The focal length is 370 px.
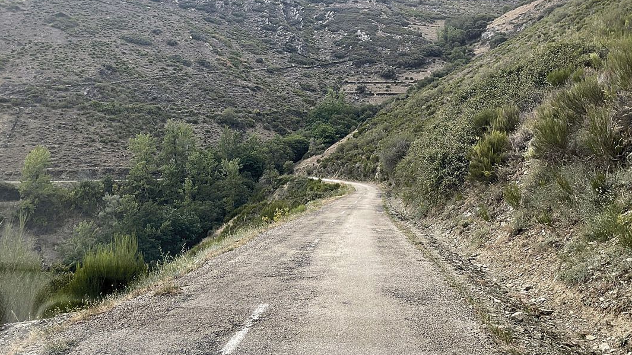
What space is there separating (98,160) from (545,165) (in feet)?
158

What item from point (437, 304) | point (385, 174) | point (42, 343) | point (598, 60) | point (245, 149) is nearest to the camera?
point (42, 343)

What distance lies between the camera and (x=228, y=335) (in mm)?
4048

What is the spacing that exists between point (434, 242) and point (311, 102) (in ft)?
235

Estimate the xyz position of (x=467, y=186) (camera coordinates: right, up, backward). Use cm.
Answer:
(499, -32, -1224)

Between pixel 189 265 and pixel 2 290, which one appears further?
pixel 189 265

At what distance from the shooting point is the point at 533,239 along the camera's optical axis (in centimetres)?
715

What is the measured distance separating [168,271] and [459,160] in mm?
10033

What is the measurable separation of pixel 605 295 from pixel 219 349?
15.3 feet

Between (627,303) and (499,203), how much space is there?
562 cm

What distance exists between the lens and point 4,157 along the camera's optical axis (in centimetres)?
4045

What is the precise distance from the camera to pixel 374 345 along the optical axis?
380 centimetres

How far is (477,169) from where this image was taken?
11283mm

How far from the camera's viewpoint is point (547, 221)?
6938 mm

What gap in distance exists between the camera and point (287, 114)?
7502 cm

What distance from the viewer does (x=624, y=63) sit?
293 inches

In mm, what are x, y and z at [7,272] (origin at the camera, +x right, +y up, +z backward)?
(-4619, -1422, -5505)

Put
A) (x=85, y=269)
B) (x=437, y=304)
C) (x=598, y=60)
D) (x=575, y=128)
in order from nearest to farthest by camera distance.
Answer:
1. (x=437, y=304)
2. (x=85, y=269)
3. (x=575, y=128)
4. (x=598, y=60)

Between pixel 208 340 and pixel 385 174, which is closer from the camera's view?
pixel 208 340

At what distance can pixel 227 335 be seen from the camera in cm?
406

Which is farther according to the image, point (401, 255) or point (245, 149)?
point (245, 149)

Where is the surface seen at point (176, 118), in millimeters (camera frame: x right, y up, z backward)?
(-22168, 9321, -58877)

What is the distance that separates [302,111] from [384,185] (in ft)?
147
